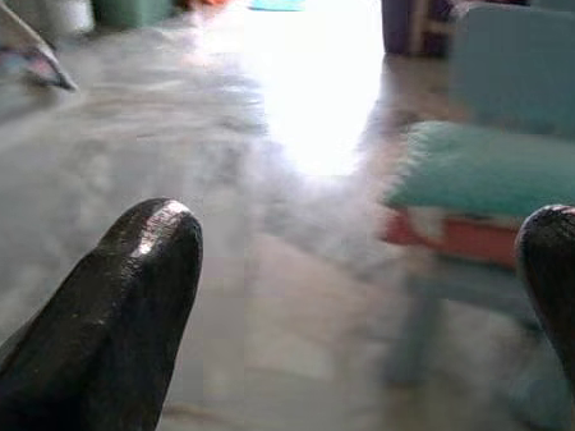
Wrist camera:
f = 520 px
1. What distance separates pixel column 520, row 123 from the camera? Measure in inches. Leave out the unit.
39.0
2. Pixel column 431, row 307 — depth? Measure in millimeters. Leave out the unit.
923
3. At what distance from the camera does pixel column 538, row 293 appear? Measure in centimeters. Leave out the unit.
9.0
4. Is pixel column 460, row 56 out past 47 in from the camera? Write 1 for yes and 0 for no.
0
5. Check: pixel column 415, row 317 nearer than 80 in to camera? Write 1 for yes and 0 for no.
1
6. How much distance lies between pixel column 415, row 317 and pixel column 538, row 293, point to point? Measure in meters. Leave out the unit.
0.890
